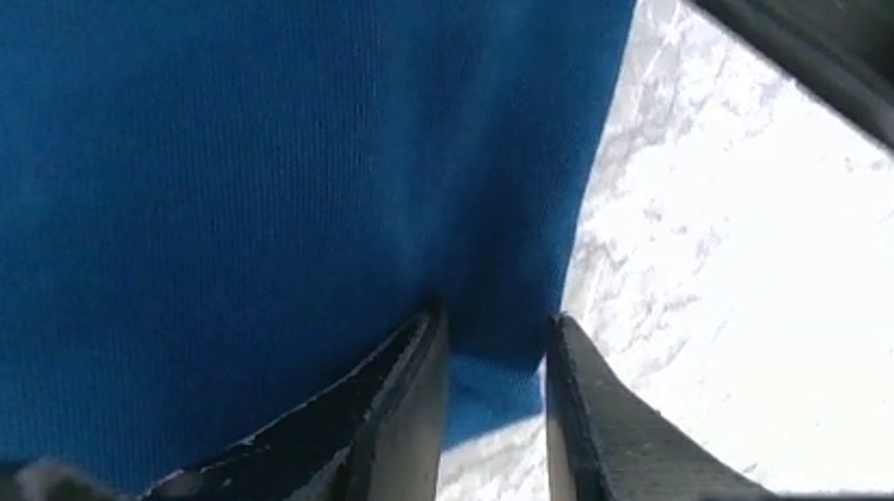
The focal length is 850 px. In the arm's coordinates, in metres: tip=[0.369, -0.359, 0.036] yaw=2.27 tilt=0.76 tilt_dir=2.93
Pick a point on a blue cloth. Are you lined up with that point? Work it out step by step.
Blue cloth: at (232, 74)
Spot straight below the gripper: (441, 289)
Error right in the image ≈ -0.035 m
Error up in the image ≈ 0.047 m
Image right, in the arm's axes = (cos(yaw), sin(yaw)) = (cos(2.27), sin(2.27)) = (-0.644, 0.765)
Image up, in the arm's axes = (-sin(yaw), cos(yaw)) = (-0.765, -0.644)
Move = error right × image right + error up × image up = -0.035 × (-0.644, 0.765) + 0.047 × (-0.765, -0.644) = (-0.013, -0.057) m
New position = tip + move = (0.369, -0.359) + (-0.013, -0.057) = (0.356, -0.416) m
Distance to move = √((-0.013)² + (-0.057)²) = 0.058 m
Lined up (within 0.02 m)? 0.058 ≥ 0.02, so no
